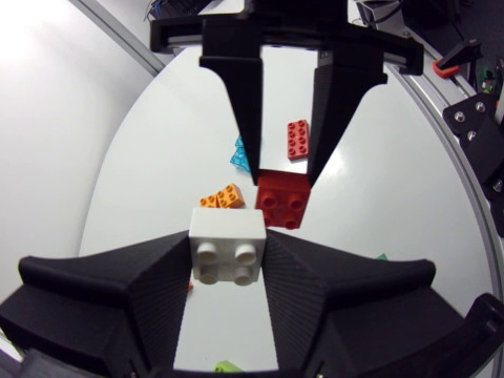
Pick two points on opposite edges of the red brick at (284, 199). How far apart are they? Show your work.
Real size: about 2.9 cm
Edges: (256, 197), (306, 202)
Size in the image = sqrt((306 - 256)^2 + (202 - 197)^2) = 50 px
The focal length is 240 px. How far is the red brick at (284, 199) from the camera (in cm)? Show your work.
Depth = focal length * real size / size in the image = 240 * 2.9 / 50 = 13.9 cm
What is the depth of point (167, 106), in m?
0.682
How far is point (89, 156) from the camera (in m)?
0.788
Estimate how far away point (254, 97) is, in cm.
11.3
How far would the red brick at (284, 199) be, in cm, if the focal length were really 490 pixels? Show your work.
Depth = focal length * real size / size in the image = 490 * 2.9 / 50 = 28.4 cm
